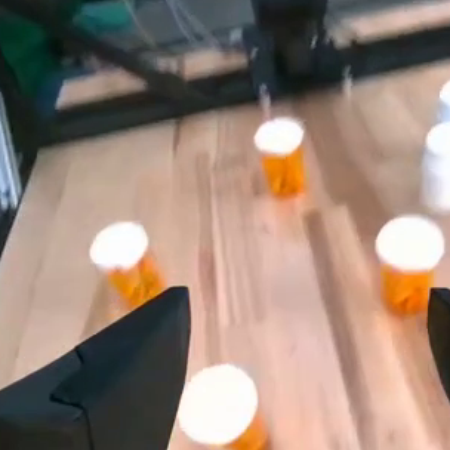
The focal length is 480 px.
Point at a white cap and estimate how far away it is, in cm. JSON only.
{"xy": [221, 394], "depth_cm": 28.1}
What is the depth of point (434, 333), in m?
0.102
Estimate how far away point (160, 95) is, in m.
0.638
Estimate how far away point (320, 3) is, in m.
0.542
